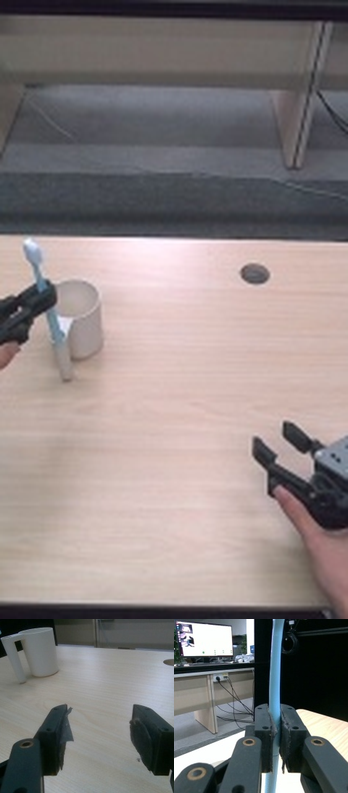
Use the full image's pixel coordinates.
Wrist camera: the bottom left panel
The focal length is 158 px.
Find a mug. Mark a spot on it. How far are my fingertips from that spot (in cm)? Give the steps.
Where the fingertips would meet: at (97, 714), depth ≈ 11.2 cm
Mug: at (37, 652), depth ≈ 33.3 cm
Forward = object depth - fingertip depth = 33.3 - 11.2 = 22.1 cm
Right of the fingertips ≈ -11.0 cm
Down from the fingertips ≈ -12.1 cm
Distance = √(forward² + right² + down²) = √(22.1² + (-11.0)² + (-12.1)²) = 27.5 cm
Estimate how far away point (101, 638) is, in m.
1.62
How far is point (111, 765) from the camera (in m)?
0.16
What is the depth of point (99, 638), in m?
1.62
